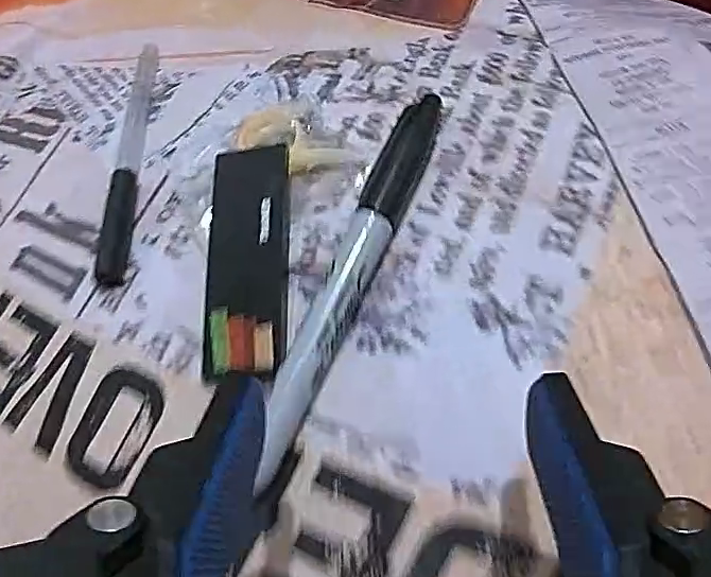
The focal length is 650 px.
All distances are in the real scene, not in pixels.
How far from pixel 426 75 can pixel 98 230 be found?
133 mm

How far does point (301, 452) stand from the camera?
168 millimetres

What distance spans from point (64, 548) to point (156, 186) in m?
0.179

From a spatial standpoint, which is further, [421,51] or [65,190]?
[65,190]

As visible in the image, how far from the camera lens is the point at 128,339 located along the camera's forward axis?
201mm

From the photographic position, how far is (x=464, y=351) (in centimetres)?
16.9

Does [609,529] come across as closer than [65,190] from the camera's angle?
Yes

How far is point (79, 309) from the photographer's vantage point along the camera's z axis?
215 mm

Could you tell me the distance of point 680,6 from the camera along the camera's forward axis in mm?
254

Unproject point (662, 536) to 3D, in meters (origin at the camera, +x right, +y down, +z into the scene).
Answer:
(0.039, 0.033, 0.073)

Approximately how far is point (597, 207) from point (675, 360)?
0.051 meters

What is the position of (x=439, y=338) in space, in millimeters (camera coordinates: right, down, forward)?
(22, 13, 172)

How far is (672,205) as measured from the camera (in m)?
0.170

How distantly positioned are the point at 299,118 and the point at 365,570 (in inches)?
5.93

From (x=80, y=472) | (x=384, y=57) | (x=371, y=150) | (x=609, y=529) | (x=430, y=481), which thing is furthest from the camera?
(x=384, y=57)

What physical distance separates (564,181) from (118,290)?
0.148 meters

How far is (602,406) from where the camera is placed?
0.497ft

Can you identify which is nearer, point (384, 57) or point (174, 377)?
point (174, 377)

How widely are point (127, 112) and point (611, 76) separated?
0.192 metres

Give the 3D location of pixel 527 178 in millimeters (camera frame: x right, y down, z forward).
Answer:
(51, -32, 188)

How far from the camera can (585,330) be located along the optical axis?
0.531 ft

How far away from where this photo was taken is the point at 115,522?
0.257 ft

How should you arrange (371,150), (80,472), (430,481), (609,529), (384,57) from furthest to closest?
(384,57)
(371,150)
(80,472)
(430,481)
(609,529)
